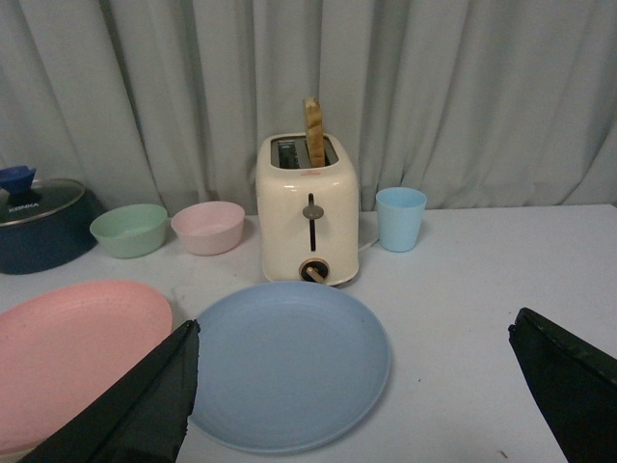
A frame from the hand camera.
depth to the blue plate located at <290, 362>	0.42 m.
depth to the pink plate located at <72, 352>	0.44 m.
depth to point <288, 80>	0.58 m.
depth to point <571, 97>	0.61 m.
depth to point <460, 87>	0.59 m.
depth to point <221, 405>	0.37 m.
